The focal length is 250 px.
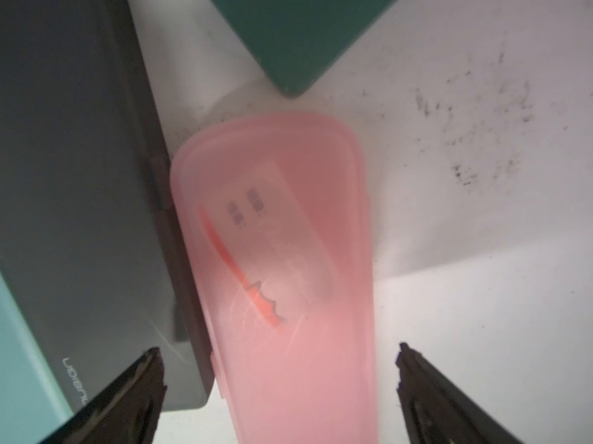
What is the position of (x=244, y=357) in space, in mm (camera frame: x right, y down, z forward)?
(-25, 60, 116)

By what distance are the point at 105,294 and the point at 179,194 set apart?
1.92 inches

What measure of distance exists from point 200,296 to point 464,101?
130 millimetres

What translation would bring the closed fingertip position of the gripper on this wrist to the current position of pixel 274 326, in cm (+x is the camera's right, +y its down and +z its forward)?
(-0.2, -0.7, 1.7)

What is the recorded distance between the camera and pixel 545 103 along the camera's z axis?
10.6 cm

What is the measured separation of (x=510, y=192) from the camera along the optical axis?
11.6cm

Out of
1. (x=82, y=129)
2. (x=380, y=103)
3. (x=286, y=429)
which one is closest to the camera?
(x=82, y=129)

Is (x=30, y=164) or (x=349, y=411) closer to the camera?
(x=30, y=164)

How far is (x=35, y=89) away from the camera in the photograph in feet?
0.241

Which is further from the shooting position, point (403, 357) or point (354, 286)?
point (354, 286)

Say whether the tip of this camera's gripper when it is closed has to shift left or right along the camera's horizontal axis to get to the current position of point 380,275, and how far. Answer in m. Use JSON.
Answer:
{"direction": "right", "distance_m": 0.048}

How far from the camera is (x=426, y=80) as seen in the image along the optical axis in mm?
100

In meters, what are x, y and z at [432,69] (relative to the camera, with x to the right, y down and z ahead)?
(0.051, -0.054, 0.099)

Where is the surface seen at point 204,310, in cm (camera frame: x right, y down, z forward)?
(-4.1, 3.7, 10.7)

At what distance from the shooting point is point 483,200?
0.381ft

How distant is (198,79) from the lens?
0.307 feet

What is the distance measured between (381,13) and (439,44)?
0.083 ft

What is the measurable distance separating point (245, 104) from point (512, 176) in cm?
11.5

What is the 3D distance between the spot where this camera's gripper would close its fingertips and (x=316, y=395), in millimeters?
50

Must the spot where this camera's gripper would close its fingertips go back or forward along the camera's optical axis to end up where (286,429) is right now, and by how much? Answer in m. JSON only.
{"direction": "forward", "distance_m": 0.039}

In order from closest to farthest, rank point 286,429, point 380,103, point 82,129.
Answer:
point 82,129, point 380,103, point 286,429

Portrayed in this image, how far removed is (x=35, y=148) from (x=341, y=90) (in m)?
0.112

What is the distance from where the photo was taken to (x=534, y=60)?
101 millimetres

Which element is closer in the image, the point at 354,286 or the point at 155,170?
the point at 155,170

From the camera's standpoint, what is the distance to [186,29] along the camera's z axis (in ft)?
0.290

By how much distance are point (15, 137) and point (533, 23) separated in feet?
0.612

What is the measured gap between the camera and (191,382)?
0.351 ft
